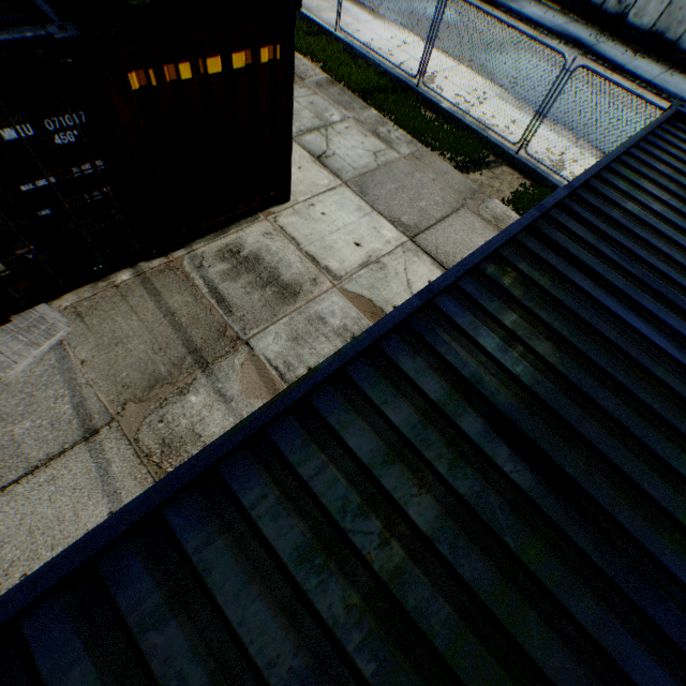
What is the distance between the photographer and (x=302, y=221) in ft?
22.5

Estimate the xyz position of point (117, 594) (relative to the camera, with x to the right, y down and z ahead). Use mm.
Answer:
(-955, 1064, 1452)

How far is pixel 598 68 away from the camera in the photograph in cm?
1434

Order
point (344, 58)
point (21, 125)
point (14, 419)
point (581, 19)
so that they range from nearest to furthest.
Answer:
1. point (21, 125)
2. point (14, 419)
3. point (344, 58)
4. point (581, 19)

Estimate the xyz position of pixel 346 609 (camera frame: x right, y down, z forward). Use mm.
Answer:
(17, 1203, 1549)

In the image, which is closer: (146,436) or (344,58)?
(146,436)

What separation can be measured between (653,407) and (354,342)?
2129 millimetres

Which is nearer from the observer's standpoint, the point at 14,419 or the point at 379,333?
the point at 379,333

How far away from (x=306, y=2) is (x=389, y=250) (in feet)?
39.6

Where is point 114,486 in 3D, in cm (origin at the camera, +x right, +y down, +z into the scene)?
(-276, 172, 413)

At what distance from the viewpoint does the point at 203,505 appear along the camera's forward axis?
5.49 ft

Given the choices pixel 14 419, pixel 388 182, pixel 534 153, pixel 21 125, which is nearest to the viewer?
pixel 21 125

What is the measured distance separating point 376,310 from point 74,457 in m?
4.74

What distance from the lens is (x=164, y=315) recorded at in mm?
5355

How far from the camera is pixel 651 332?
2719mm

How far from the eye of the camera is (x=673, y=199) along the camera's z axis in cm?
380

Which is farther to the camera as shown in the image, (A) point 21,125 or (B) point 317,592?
(A) point 21,125

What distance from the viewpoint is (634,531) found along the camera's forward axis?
192 centimetres

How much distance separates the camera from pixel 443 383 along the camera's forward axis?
86.7 inches

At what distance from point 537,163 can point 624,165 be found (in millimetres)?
6343

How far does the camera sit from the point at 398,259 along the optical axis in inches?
265

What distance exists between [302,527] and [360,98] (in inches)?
456

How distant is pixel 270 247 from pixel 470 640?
607 cm
